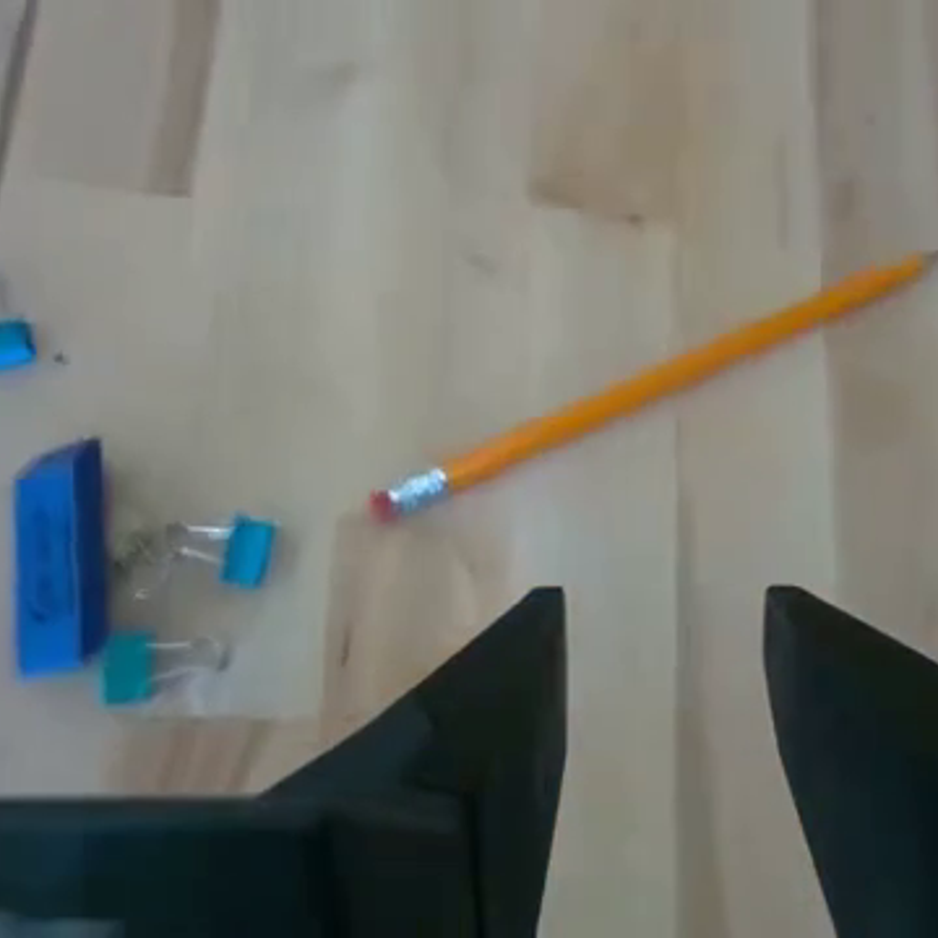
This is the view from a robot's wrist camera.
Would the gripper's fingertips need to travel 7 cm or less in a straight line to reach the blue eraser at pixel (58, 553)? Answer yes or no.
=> No
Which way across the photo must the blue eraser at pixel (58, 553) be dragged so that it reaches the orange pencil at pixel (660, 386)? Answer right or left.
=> right
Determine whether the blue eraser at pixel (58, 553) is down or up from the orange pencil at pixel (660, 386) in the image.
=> down
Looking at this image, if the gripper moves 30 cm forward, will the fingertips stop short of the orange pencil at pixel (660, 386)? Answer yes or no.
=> No
